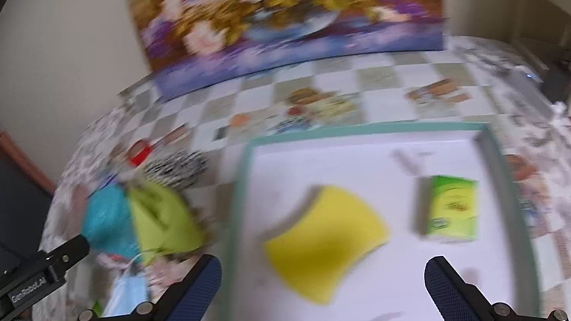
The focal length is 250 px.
How far away does the yellow sponge sit from the point where this was shot?
A: 5.9 centimetres
B: 13.2 centimetres
C: 8.8 centimetres
D: 19.9 centimetres
=> D
how big is the yellow sponge lengthwise
A: 10.0 centimetres
B: 5.1 centimetres
=> A
Which is closer: the green box, the tray?
A: the tray
B: the green box
=> B
